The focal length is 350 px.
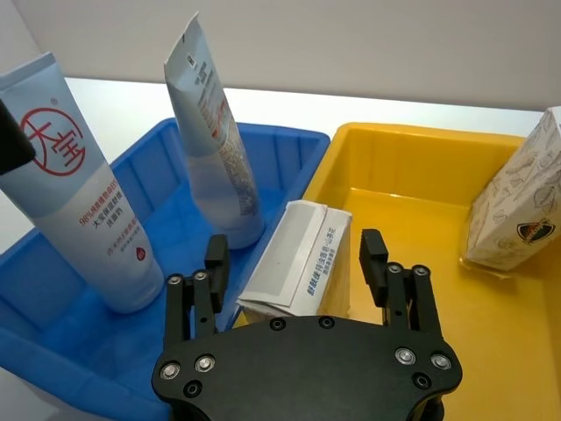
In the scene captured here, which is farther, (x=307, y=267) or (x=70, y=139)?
(x=70, y=139)

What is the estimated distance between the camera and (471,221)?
28.0 centimetres

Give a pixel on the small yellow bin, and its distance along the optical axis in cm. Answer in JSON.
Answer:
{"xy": [413, 153], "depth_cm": 29.2}

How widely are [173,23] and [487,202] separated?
506 millimetres

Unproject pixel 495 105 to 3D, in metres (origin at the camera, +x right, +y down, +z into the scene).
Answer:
(0.272, -0.132, 0.434)

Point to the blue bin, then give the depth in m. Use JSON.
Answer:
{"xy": [280, 150], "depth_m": 0.318}

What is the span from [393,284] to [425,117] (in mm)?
336

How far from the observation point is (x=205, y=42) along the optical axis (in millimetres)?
193

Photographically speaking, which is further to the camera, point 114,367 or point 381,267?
point 114,367

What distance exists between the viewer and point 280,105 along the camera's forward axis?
49.0 cm

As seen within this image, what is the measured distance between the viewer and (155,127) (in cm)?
35.1

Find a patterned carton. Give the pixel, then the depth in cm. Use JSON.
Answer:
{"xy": [513, 207], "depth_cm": 22.0}

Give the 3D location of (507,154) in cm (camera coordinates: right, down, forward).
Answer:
(17.3, -4.2, 26.2)

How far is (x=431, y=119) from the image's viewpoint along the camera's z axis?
1.368 ft

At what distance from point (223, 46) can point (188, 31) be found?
38.3 cm

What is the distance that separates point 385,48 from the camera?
43.8 centimetres

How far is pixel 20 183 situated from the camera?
6.96 inches

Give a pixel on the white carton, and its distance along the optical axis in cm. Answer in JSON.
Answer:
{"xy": [301, 273], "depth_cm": 14.3}

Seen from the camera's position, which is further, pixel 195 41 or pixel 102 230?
pixel 102 230

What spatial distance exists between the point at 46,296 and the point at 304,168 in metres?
0.220

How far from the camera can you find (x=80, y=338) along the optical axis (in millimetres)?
259
